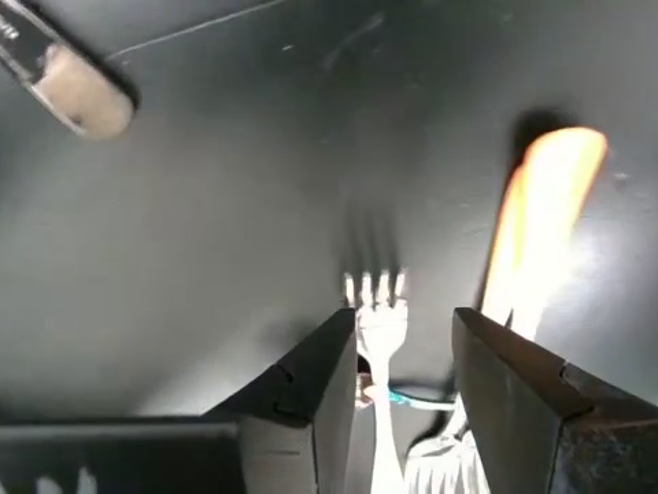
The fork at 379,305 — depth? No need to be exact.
roughly 6 in
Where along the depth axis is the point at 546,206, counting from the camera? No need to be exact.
roughly 5 in
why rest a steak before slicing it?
Resting lets the juices settle so less runs out when you cut it.
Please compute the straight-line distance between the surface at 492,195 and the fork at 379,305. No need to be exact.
roughly 2 in
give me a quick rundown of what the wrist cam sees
A dark, scuffed surface with a few utensils on it, seen past two dark gripper fingers at the bottom. A metal fork sits near the middle with more tines showing below it, and a glossy orange item lies on the right. Something with a rounded tan end pokes in at the top left.
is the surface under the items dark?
Yes, it's a dark grey or black surface.
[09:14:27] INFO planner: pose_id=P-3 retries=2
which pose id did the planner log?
The planner logged pose P-3.
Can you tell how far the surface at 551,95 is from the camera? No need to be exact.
roughly 5 in
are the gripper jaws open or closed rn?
They're open, with a clear gap between the two fingers.
